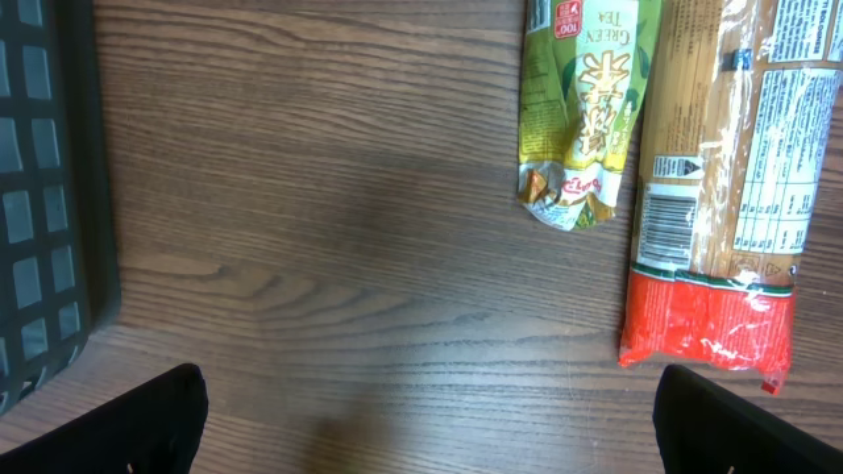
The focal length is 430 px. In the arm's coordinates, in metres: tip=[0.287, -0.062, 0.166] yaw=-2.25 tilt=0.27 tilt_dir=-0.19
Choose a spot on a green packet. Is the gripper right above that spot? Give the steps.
Green packet: pixel (589, 41)
Spot straight below the gripper: (459, 232)
Gap right in the picture ≈ 0.057 m
Gap up in the picture ≈ 0.098 m
Picture right, in the arm's axes = (cos(yaw), sin(yaw)) = (cos(-2.25), sin(-2.25)) = (-0.628, -0.778)
Picture up, in the arm's axes = (-sin(yaw), cos(yaw)) = (0.778, -0.628)
Move = gap right × picture right + gap up × picture up = 0.057 × (-0.628, -0.778) + 0.098 × (0.778, -0.628) = (0.040, -0.106) m
Goal = tip + move = (0.287, -0.062) + (0.040, -0.106) = (0.327, -0.168) m
Distance to move = √(0.040² + (-0.106)²) = 0.113 m
Lined up (within 0.02 m)? 0.113 ≥ 0.02, so no
